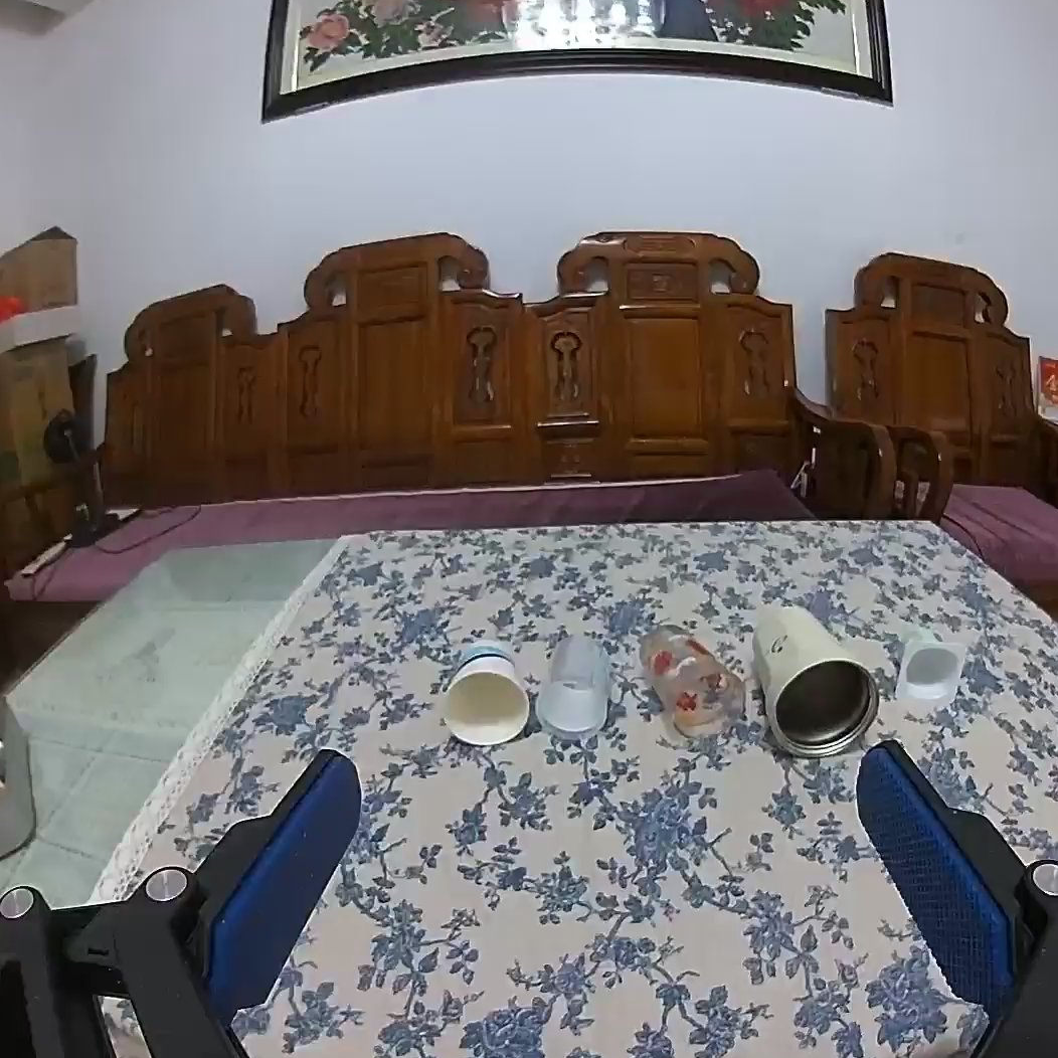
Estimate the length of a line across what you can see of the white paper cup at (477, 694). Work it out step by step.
True size ~ 6.8 cm
Edges: (445, 694), (528, 694)
Apparent size = 528 - 445 = 83 px
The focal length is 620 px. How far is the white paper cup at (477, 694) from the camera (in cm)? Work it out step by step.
Distance from the camera = focal length * true size / apparent size = 620 * 6.8 / 83 = 50.8 cm
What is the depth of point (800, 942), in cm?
31.8
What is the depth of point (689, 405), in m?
1.537
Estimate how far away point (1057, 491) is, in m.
1.424
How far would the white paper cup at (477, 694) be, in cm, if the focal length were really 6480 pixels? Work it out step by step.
Distance from the camera = focal length * true size / apparent size = 6480 * 6.8 / 83 = 530.9 cm
